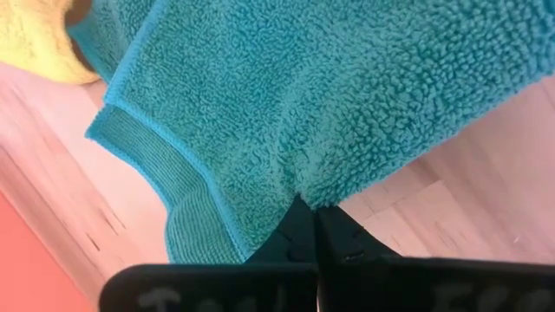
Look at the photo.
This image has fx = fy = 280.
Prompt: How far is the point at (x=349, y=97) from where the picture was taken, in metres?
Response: 0.099 metres

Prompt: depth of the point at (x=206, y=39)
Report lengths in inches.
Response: 4.8 inches

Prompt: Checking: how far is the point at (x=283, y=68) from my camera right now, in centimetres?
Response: 11.3 centimetres

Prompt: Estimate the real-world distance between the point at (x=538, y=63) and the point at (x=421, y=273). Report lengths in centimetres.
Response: 8.8 centimetres

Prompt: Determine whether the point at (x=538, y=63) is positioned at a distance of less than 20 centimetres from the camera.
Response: yes

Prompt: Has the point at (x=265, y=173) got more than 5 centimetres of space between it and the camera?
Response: yes

